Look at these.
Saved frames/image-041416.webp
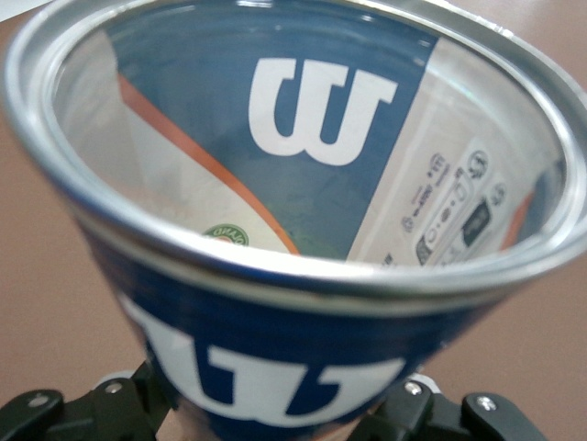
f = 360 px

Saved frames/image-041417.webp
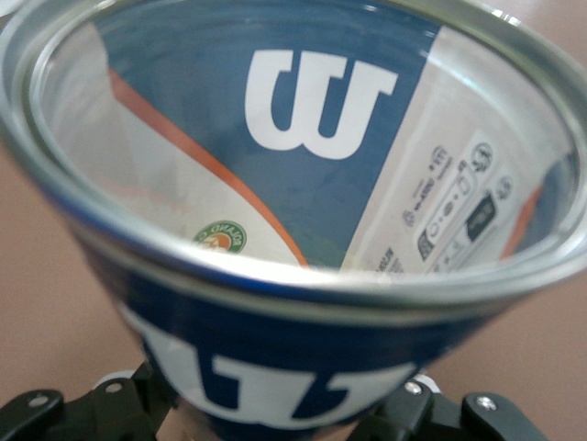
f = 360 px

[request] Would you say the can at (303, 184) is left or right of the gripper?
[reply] Right.
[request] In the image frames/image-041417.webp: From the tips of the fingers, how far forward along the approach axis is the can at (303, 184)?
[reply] Around 1.7 cm.
